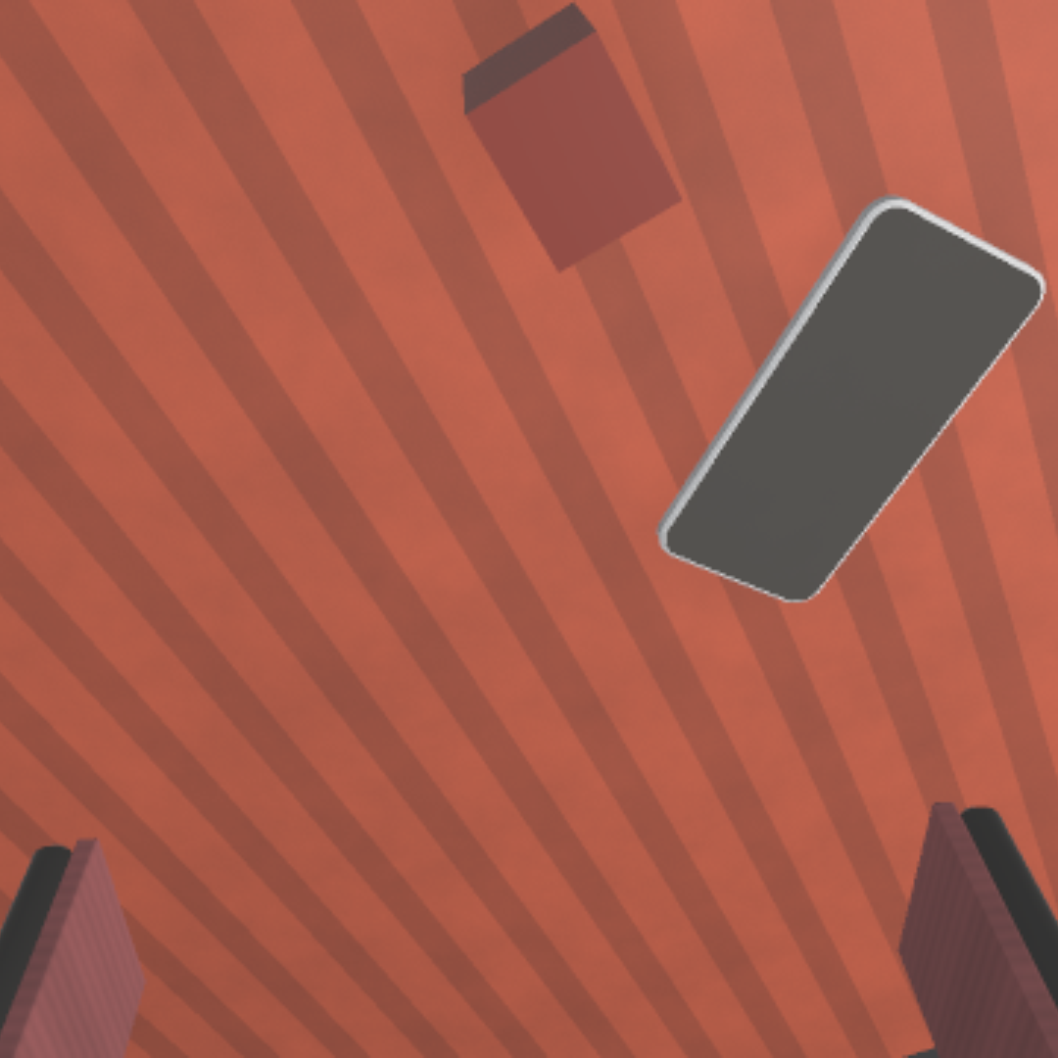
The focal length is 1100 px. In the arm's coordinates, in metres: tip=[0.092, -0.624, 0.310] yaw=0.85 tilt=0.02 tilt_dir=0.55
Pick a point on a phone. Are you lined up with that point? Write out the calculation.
Phone: pixel (850, 401)
Spot straight below the gripper: (466, 163)
Error right in the image ≈ 0.137 m
Error up in the image ≈ -0.090 m
Image right, in the arm's axes = (cos(yaw), sin(yaw)) = (cos(0.85), sin(0.85)) = (0.660, 0.751)
Image up, in the arm's axes = (-sin(yaw), cos(yaw)) = (-0.751, 0.660)
Move = error right × image right + error up × image up = 0.137 × (0.660, 0.751) + (-0.090) × (-0.751, 0.660) = (0.158, 0.043) m
Target = tip + move = (0.092, -0.624) + (0.158, 0.043) = (0.250, -0.581) m
Distance to move = √(0.158² + 0.043²) = 0.164 m
Lined up (within 0.02 m)? 0.164 ≥ 0.02, so no
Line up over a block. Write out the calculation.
Block: pixel (568, 136)
Spot straight below the gripper: (466, 163)
Error right in the image ≈ 0.028 m
Error up in the image ≈ 0.020 m
Image right, in the arm's axes = (cos(yaw), sin(yaw)) = (cos(0.85), sin(0.85)) = (0.660, 0.751)
Image up, in the arm's axes = (-sin(yaw), cos(yaw)) = (-0.751, 0.660)
Move = error right × image right + error up × image up = 0.028 × (0.660, 0.751) + 0.020 × (-0.751, 0.660) = (0.003, 0.034) m
Target = tip + move = (0.092, -0.624) + (0.003, 0.034) = (0.095, -0.590) m
Distance to move = √(0.003² + 0.034²) = 0.034 m
Lined up to begin with (within 0.02 m)? 0.034 ≥ 0.02, so no
